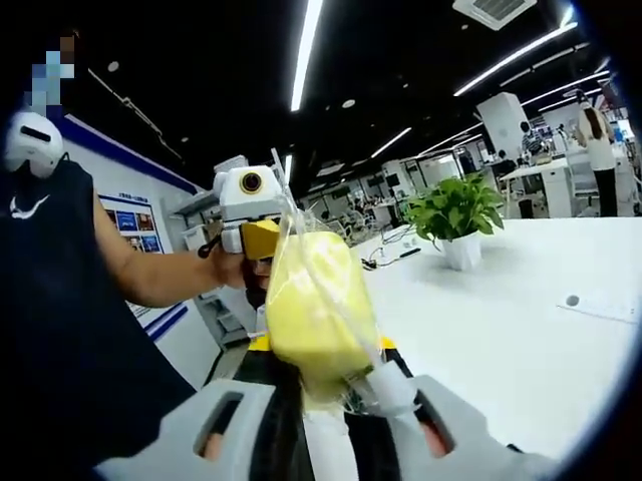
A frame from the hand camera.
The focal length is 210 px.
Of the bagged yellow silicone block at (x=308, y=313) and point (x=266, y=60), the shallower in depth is the bagged yellow silicone block at (x=308, y=313).
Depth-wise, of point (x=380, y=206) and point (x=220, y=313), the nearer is point (x=220, y=313).
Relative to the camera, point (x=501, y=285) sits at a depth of 42.6 cm.
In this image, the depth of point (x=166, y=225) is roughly 205.7 cm.
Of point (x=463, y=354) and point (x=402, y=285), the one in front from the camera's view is point (x=463, y=354).
